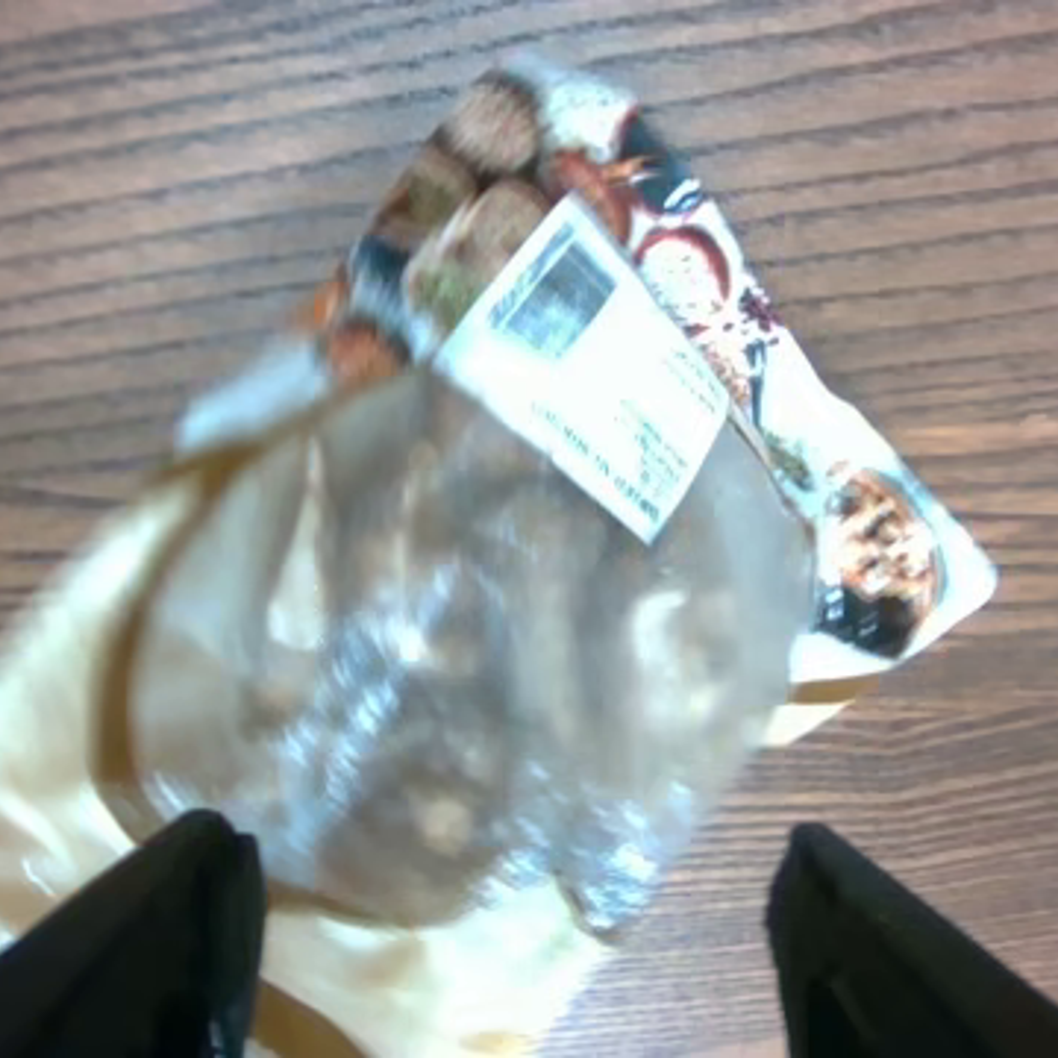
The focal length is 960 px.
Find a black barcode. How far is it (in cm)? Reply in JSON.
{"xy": [545, 312], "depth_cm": 16.0}
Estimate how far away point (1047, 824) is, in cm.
24.5
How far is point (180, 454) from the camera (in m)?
0.20
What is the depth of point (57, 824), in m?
0.15
